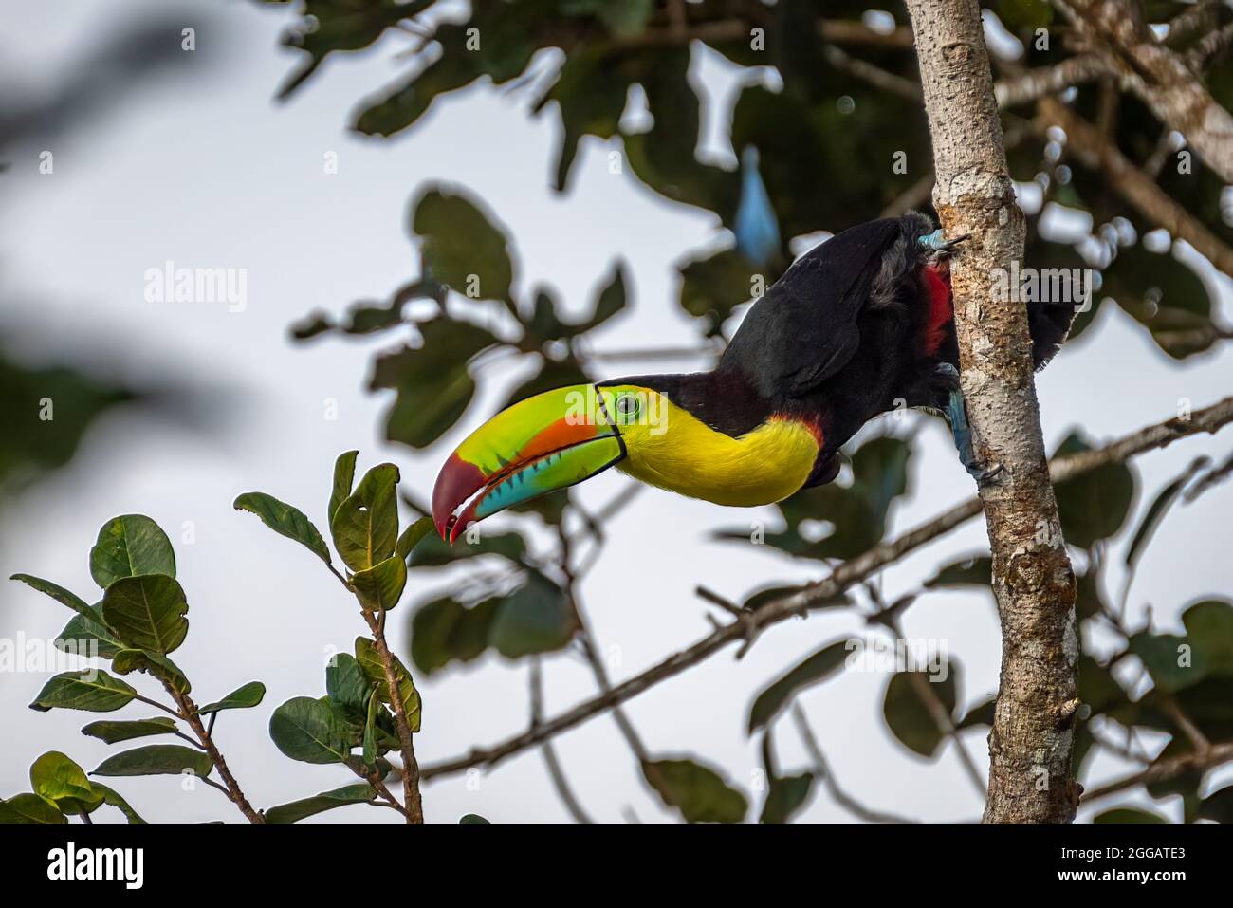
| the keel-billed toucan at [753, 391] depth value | 115.1 centimetres |
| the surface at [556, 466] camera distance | 110.1 centimetres |
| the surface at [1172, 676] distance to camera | 140.8 centimetres |
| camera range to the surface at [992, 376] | 102.5 centimetres |
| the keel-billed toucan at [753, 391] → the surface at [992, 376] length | 17.8 centimetres |
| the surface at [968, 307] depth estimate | 102.6 centimetres |
